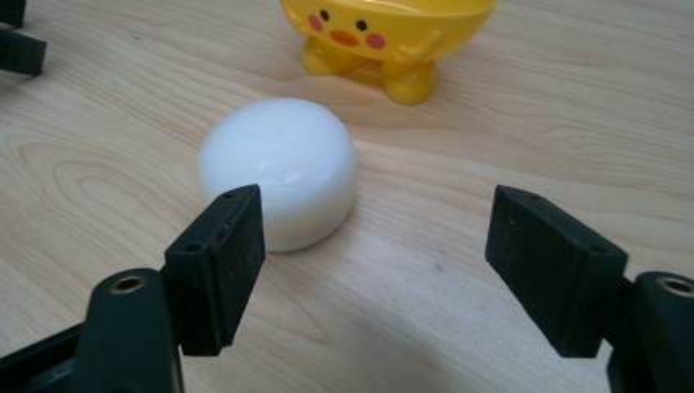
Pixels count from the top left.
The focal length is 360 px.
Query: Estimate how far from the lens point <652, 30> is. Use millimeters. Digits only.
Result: 250
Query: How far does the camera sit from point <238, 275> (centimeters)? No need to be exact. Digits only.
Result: 8
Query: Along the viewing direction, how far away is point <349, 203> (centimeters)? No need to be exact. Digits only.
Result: 15
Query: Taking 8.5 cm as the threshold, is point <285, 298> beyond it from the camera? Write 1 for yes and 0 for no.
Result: 1
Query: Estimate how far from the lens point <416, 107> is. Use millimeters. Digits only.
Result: 208
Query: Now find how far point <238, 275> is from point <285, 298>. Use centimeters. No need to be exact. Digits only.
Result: 7
